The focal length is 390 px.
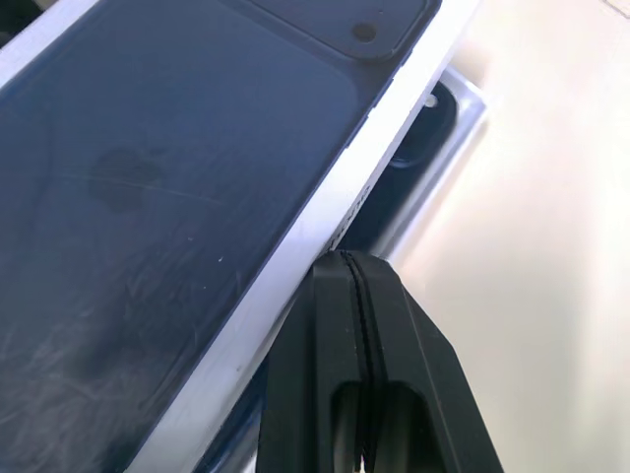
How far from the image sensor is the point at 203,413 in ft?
0.245

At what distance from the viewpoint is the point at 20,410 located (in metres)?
0.073

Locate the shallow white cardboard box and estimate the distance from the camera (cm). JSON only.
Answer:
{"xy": [462, 110], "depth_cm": 14.7}

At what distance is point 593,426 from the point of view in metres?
0.131

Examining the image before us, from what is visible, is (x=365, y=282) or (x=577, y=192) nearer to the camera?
(x=365, y=282)

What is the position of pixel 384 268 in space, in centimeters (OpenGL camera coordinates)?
(1.6, -0.7, -8.5)

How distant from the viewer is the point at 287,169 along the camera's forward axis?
0.093 metres

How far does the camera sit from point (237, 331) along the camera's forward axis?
0.267 ft

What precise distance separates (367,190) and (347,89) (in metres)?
0.027

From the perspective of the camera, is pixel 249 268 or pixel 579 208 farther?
pixel 579 208

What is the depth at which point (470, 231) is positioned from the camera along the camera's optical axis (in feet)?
0.485

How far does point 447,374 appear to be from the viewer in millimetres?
61

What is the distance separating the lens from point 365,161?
96 millimetres

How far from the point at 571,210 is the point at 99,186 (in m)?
0.170

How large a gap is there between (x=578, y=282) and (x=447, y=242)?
0.054 m

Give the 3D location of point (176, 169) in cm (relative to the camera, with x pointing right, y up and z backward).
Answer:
(-3.1, 1.5, -9.0)

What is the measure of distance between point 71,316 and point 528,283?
0.148 metres

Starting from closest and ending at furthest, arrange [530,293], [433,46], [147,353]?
1. [147,353]
2. [433,46]
3. [530,293]
